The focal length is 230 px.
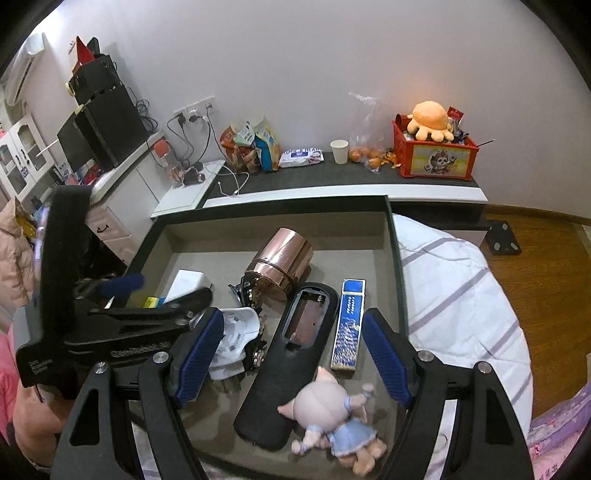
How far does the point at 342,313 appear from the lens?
0.176 meters

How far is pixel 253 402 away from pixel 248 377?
2.6 centimetres

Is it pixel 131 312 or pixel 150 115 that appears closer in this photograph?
pixel 131 312

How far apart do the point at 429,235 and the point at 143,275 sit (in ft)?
1.120

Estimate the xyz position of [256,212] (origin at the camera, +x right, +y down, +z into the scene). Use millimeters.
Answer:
(-36, -43, 234)

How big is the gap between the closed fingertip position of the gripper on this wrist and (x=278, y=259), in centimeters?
7.3

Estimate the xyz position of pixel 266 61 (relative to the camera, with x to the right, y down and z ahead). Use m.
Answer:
(-0.101, -0.776, 0.674)

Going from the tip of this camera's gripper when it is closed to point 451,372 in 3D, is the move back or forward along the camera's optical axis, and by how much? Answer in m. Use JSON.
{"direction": "back", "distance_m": 0.066}

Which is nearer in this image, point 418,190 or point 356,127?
point 418,190

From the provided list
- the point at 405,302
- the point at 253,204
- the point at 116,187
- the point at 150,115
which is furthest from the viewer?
the point at 150,115

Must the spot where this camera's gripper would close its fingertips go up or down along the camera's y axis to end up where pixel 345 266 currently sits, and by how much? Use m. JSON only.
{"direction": "up", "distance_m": 0.023}

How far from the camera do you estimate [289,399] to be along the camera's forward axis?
0.145m

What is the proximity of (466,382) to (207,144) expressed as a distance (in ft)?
4.061

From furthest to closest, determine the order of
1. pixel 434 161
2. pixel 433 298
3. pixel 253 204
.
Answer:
1. pixel 434 161
2. pixel 253 204
3. pixel 433 298

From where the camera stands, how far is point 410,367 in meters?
0.067

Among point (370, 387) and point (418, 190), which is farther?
point (418, 190)

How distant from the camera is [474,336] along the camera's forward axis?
143mm

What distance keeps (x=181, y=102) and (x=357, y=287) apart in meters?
1.171

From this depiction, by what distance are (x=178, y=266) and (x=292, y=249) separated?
0.169m

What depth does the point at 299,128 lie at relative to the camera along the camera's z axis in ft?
2.994

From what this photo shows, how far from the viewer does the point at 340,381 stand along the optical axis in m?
0.157

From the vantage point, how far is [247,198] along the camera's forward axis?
2.883 ft

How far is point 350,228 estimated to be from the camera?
22.4 centimetres

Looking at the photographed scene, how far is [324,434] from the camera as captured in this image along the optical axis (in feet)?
0.376

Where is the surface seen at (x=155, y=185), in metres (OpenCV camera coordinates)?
(-0.687, -0.342, 0.971)

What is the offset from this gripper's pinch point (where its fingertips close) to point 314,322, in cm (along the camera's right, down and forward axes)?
(1.8, 2.0, 5.0)

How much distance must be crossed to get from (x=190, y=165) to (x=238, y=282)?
3.676 ft
